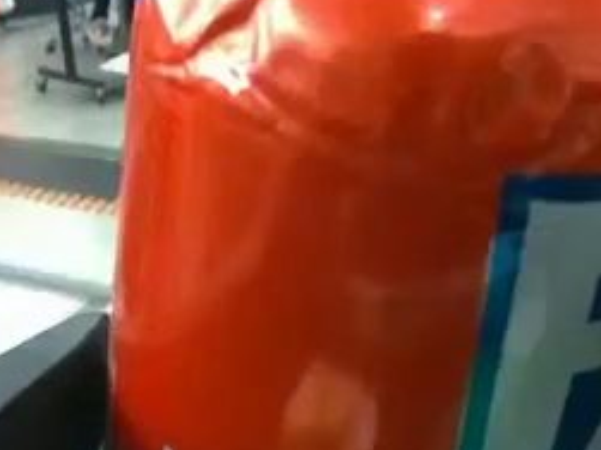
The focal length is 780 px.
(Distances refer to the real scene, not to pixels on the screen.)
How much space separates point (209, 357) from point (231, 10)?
0.032 m

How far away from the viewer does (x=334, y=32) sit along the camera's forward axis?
0.061 metres

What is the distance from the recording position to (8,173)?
3.283 m

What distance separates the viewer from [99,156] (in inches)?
135.14

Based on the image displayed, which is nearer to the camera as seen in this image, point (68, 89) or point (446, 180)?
point (446, 180)

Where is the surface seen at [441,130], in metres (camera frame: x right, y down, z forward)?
(0.011, -0.007, 0.060)

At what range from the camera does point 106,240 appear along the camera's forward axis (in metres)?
2.684

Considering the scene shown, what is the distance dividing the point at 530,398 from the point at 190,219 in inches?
1.37

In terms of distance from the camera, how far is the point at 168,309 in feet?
0.251

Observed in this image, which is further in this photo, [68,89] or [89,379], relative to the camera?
[68,89]

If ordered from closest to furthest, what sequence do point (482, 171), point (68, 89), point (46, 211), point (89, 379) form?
point (482, 171) → point (89, 379) → point (46, 211) → point (68, 89)

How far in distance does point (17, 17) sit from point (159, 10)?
614.4 centimetres

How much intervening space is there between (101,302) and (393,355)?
23.4cm

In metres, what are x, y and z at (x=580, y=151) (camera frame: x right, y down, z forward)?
(0.022, -0.006, 0.060)

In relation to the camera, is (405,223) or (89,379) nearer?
(405,223)

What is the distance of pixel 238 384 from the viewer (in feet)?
0.241

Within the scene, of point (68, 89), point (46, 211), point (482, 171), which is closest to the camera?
point (482, 171)

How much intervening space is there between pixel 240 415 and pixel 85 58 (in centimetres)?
472.5

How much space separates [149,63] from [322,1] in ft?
0.066

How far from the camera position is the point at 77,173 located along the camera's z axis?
128.39 inches

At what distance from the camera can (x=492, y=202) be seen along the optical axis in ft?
0.200

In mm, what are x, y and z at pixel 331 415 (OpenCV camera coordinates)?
(3, 17, 71)

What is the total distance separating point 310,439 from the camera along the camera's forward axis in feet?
0.236
